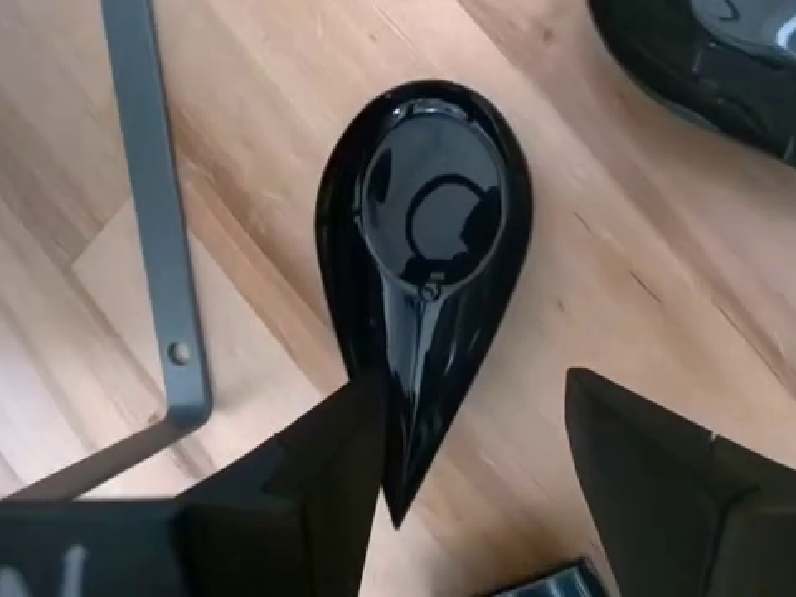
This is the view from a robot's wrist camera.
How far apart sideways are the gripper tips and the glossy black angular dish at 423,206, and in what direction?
My estimate is 1.2cm left.

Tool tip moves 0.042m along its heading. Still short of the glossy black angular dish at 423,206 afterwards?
no

